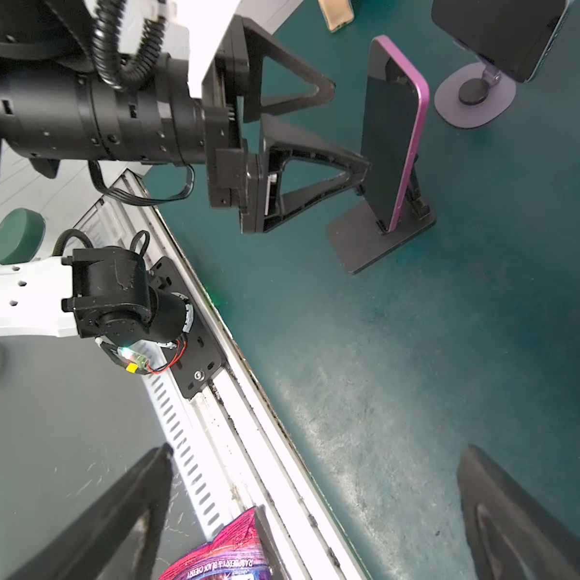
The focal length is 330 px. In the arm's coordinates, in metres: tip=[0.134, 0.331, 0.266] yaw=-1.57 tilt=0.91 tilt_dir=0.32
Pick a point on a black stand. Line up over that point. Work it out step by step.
Black stand: at (360, 240)
Spot straight below the gripper: (411, 430)
Gap right in the picture ≈ -0.034 m
Gap up in the picture ≈ 0.192 m
Picture right, in the arm's axes = (cos(yaw), sin(yaw)) = (cos(-1.57), sin(-1.57)) = (0.001, -1.000)
Picture up, in the arm's axes = (-sin(yaw), cos(yaw)) = (1.000, 0.001)
Move = gap right × picture right + gap up × picture up = -0.034 × (0.001, -1.000) + 0.192 × (1.000, 0.001) = (0.192, 0.034) m
Goal = tip + move = (0.134, 0.331) + (0.192, 0.034) = (0.326, 0.365) m
Length of the move = √(0.192² + 0.034²) = 0.195 m
Lined up already (within 0.02 m)? 0.195 ≥ 0.02, so no
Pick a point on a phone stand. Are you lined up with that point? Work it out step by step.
Phone stand: at (476, 93)
Spot straight below the gripper: (411, 430)
Gap right in the picture ≈ 0.115 m
Gap up in the picture ≈ 0.341 m
Picture right, in the arm's axes = (cos(yaw), sin(yaw)) = (cos(-1.57), sin(-1.57)) = (0.001, -1.000)
Picture up, in the arm's axes = (-sin(yaw), cos(yaw)) = (1.000, 0.001)
Move = gap right × picture right + gap up × picture up = 0.115 × (0.001, -1.000) + 0.341 × (1.000, 0.001) = (0.341, -0.115) m
Goal = tip + move = (0.134, 0.331) + (0.341, -0.115) = (0.475, 0.216) m
Length of the move = √(0.341² + (-0.115)²) = 0.360 m
Lined up (within 0.02 m)? 0.360 ≥ 0.02, so no
